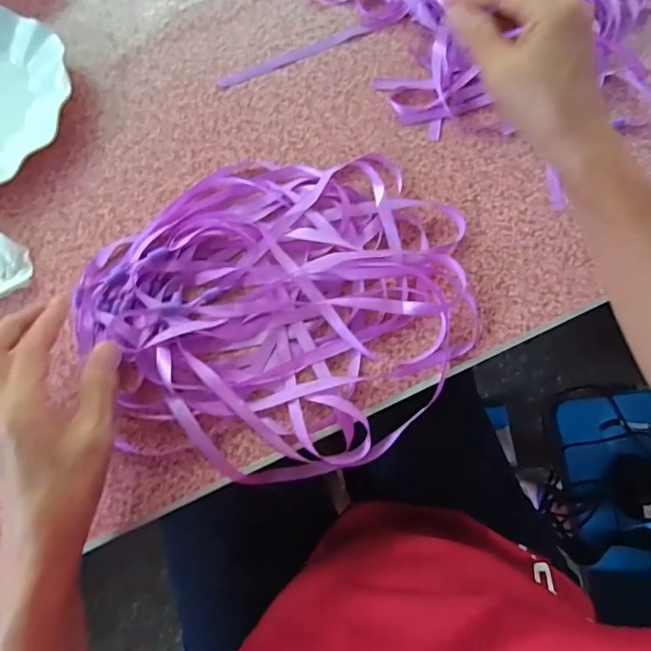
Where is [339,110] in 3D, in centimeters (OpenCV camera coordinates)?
(1.4, -19.9, 40.9)

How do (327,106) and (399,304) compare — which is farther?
(327,106)

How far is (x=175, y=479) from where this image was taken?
1.211 ft

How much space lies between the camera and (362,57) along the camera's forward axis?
41.5 cm

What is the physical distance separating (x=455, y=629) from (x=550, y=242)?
284 mm

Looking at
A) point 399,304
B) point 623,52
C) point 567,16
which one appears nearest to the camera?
point 567,16

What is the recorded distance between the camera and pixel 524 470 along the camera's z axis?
1.06 metres

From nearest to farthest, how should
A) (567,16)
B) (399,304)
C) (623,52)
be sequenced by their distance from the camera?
(567,16), (399,304), (623,52)

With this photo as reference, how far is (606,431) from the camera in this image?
26.93 inches

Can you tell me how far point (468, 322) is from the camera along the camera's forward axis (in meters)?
0.37

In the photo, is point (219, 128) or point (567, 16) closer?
point (567, 16)

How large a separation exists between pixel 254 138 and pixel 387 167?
12.2cm

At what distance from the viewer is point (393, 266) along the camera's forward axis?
0.38 meters

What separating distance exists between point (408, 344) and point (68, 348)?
27.0 cm

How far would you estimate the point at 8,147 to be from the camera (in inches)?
15.85

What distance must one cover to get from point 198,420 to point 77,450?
0.283 ft

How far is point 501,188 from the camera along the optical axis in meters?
0.39

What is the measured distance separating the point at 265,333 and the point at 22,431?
0.17 m

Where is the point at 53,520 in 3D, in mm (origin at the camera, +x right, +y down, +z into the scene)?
(-156, 109, 295)

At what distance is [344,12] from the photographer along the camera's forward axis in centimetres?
42.3

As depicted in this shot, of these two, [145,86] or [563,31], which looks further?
[145,86]

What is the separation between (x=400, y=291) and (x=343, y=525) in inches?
8.48

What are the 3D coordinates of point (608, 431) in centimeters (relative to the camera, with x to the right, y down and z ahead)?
(40.8, 14.8, 68.3)
